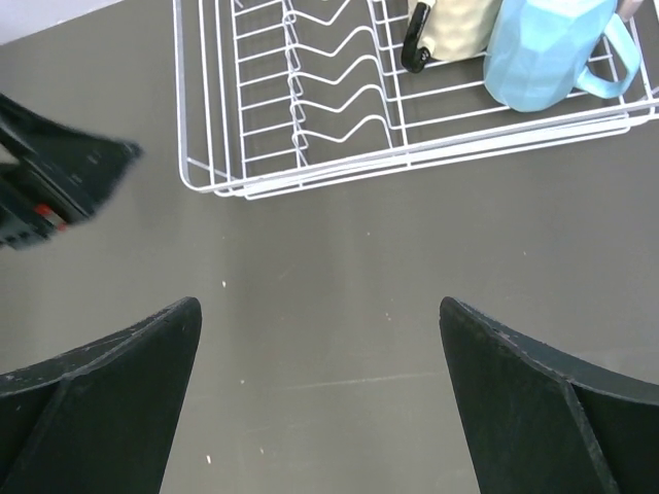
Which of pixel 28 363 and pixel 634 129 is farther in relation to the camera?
pixel 28 363

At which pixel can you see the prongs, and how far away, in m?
[330, 83], 0.444 m

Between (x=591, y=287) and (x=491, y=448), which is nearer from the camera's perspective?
(x=491, y=448)

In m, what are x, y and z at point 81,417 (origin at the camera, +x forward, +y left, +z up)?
(0.077, 0.048, -0.032)

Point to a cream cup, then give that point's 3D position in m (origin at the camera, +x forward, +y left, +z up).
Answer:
(453, 25), at (0.346, -0.108, 0.195)

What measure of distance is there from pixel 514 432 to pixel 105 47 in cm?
63.6

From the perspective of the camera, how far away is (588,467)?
0.066 meters

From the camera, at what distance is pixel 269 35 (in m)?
0.471

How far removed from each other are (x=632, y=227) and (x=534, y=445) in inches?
14.30

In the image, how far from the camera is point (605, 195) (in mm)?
365

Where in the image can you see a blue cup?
(541,53)

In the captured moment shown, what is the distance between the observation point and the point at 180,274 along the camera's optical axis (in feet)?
1.505

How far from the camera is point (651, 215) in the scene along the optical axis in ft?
1.164

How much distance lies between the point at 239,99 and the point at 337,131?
0.127 meters

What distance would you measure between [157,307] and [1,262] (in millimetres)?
247

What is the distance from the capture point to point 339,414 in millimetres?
397

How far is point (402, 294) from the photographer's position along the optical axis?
398 mm

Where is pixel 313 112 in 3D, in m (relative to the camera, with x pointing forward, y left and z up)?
(0.445, 0.018, 0.152)

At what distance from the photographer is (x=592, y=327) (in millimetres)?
355

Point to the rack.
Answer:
(207, 175)

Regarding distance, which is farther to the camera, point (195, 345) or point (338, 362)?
point (338, 362)
